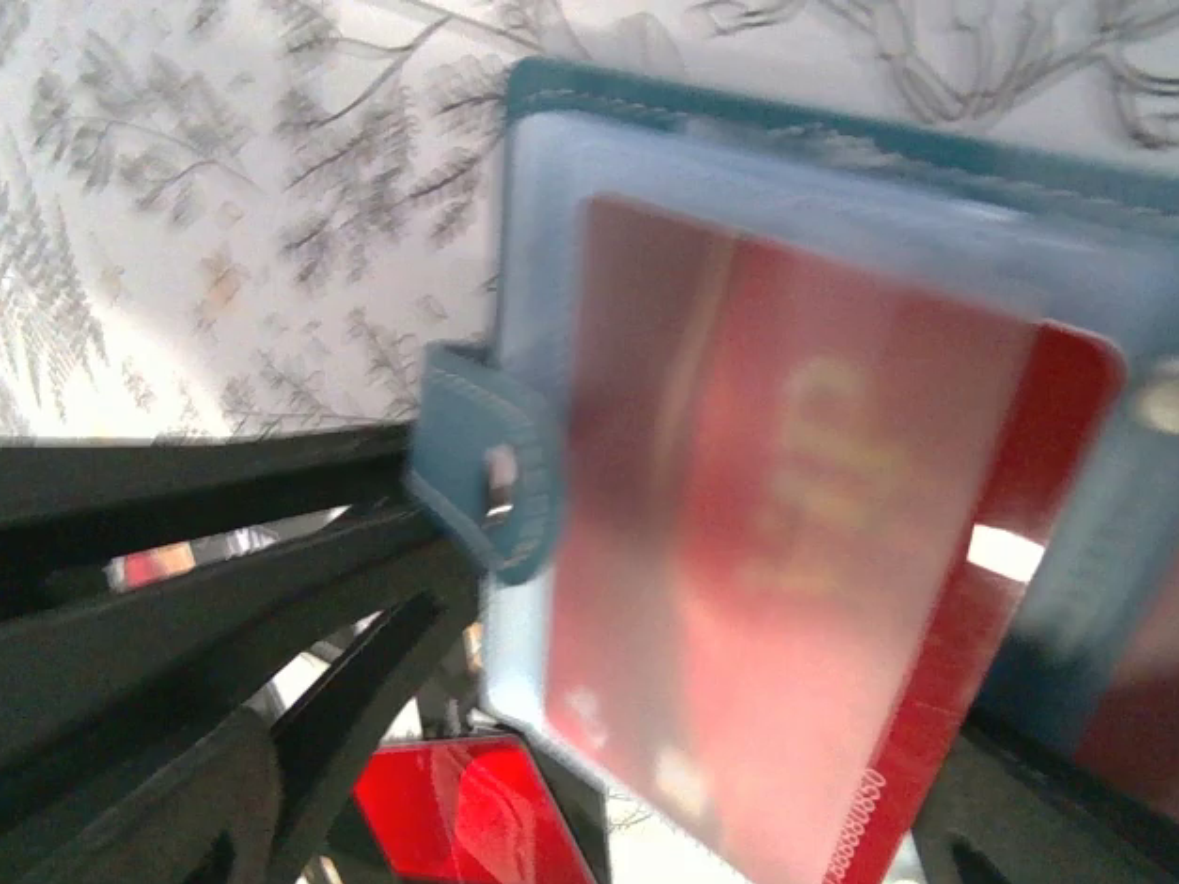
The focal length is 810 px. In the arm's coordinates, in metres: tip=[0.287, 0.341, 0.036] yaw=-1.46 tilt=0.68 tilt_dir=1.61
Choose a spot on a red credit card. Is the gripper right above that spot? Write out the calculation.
Red credit card: at (830, 424)
Where the gripper would land: (667, 685)
Offset right in the image ~ 0.019 m
Offset up in the image ~ 0.041 m
Image right, in the arm's axes = (cos(yaw), sin(yaw)) = (cos(-1.46), sin(-1.46)) = (0.111, -0.994)
Image up, in the arm's axes = (-sin(yaw), cos(yaw)) = (0.994, 0.111)
Move = offset right * image right + offset up * image up = 0.019 * (0.111, -0.994) + 0.041 * (0.994, 0.111) = (0.043, -0.014) m
New position = tip + move = (0.287, 0.341) + (0.043, -0.014) = (0.330, 0.327) m
Length of the move = sqrt(0.043**2 + (-0.014)**2) = 0.045 m
Lined up (within 0.02 m)? 0.045 >= 0.02, so no
